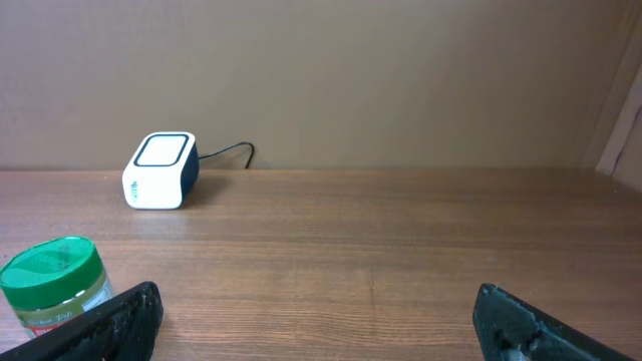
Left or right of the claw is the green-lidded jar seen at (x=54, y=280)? Left
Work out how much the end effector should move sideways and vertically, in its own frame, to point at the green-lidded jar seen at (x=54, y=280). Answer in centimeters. Left: 20.5 centimeters, down: 10.4 centimeters
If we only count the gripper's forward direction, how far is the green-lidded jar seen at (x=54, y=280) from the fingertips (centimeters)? Roughly 12.1 centimeters
